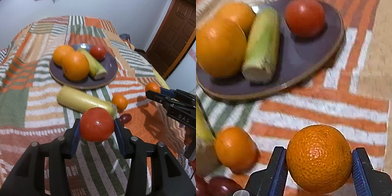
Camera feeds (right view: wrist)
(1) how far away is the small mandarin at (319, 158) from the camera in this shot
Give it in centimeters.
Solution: 10.1cm.
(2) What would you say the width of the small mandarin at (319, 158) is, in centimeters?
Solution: 3.3cm.
